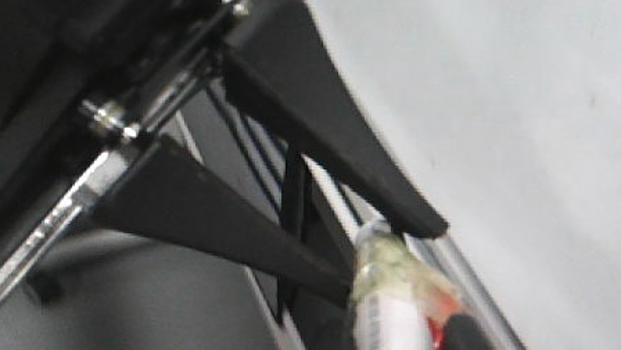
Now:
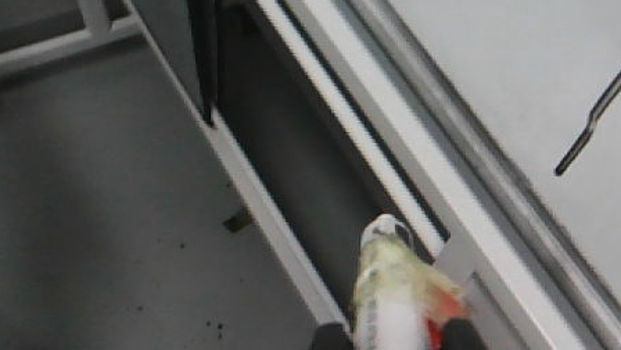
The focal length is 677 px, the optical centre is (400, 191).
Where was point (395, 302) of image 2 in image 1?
moved
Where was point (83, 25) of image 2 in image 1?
hidden
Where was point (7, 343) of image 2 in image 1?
out of view
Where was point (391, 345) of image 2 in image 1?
moved
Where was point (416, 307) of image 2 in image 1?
moved
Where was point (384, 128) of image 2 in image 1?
out of view
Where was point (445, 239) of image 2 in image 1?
out of view
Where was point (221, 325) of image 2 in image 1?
out of view
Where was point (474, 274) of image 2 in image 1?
out of view
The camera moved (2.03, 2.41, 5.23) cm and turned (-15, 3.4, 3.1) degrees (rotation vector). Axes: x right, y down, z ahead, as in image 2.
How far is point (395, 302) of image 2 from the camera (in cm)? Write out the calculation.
In image 1: it moved, so can't triangulate
Estimated depth ~ 11.8 cm
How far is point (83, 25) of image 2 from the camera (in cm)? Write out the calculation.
In image 1: hidden, so can't triangulate
Estimated depth ~ 116.8 cm
